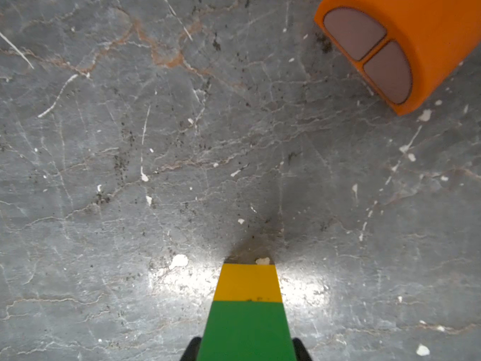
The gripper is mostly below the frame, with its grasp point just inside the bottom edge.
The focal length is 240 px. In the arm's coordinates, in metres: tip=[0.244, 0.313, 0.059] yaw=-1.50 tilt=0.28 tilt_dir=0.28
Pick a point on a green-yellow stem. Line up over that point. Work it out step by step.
Green-yellow stem: pixel (248, 295)
Where the gripper would land: (249, 349)
Offset right in the image ≈ -0.002 m
Offset up in the image ≈ 0.012 m
Image right, in the arm's axes = (cos(yaw), sin(yaw)) = (cos(-1.50), sin(-1.50)) = (0.071, -0.997)
Image up, in the arm's axes = (-sin(yaw), cos(yaw)) = (0.997, 0.071)
Move = offset right * image right + offset up * image up = -0.002 * (0.071, -0.997) + 0.012 * (0.997, 0.071) = (0.012, 0.003) m
Goal = tip + move = (0.244, 0.313) + (0.012, 0.003) = (0.256, 0.316) m
Length of the move = sqrt(0.012^2 + 0.003^2) = 0.012 m
Lined up already (within 0.02 m)? 0.012 < 0.02, so yes
